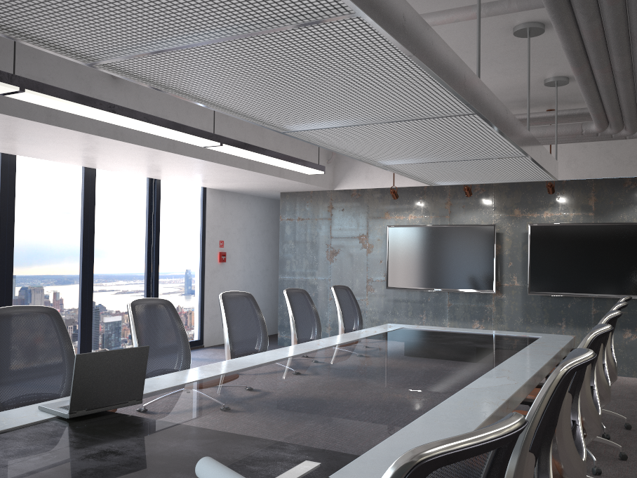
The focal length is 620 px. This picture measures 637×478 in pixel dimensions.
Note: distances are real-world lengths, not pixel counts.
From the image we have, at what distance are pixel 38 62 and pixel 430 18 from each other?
321 cm

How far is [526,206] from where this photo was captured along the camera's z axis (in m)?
8.48

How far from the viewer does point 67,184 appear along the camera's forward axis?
7800 mm

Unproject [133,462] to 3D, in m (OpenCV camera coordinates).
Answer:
(-0.62, 0.76, 2.11)

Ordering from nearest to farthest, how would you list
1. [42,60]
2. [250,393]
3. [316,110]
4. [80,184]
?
1. [250,393]
2. [316,110]
3. [42,60]
4. [80,184]

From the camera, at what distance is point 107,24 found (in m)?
2.35

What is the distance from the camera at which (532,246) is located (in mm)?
8308

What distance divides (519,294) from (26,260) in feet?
20.6

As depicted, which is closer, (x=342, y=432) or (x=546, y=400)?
(x=546, y=400)

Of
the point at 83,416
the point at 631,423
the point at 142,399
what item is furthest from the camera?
the point at 631,423

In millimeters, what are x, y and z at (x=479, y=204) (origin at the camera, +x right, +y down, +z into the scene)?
(2282, -487, 8789)

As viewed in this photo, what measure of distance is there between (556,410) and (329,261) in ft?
25.5

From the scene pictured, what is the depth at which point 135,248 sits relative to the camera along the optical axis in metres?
8.81

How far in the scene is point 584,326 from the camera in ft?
26.5

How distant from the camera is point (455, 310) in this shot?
890 centimetres

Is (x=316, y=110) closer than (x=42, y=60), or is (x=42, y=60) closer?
(x=316, y=110)

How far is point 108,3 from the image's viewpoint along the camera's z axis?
2162 millimetres

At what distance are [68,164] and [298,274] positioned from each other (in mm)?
3951

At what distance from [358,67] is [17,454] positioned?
206 cm

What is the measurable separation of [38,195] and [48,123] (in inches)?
96.5

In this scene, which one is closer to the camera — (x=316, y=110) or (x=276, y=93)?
(x=276, y=93)

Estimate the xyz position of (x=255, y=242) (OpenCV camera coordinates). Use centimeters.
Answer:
(-113, 6, 1127)

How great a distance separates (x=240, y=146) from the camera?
5878 millimetres
